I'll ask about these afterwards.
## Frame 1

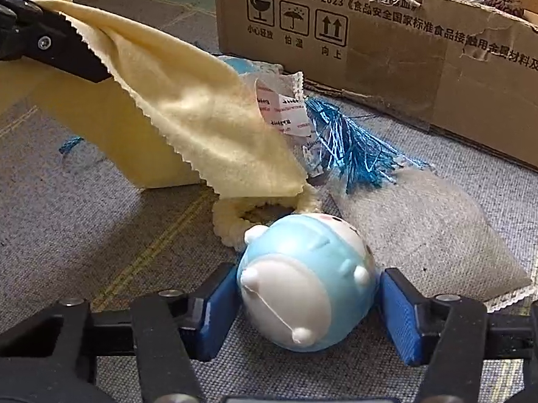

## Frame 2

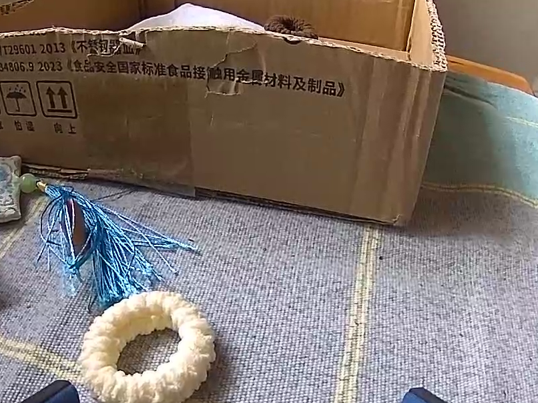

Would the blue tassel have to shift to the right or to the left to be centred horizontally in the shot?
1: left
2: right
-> 2: right
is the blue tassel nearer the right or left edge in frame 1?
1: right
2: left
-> 1: right
